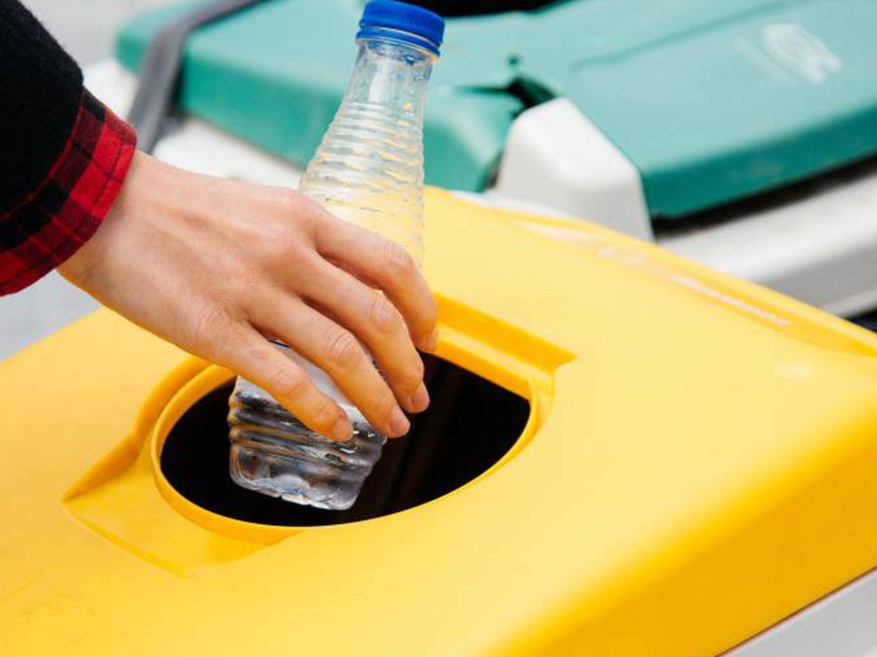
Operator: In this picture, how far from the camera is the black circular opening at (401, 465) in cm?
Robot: 106.3
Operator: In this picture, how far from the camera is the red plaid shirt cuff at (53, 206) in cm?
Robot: 82.8
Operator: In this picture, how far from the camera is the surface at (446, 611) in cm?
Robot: 82.3
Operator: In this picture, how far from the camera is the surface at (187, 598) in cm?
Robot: 86.2
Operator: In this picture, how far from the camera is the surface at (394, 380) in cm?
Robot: 87.7
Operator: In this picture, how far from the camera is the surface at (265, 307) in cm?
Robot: 83.8
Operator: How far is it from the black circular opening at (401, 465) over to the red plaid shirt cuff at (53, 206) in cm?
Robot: 29.6
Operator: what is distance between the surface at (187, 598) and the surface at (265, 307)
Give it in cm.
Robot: 12.3
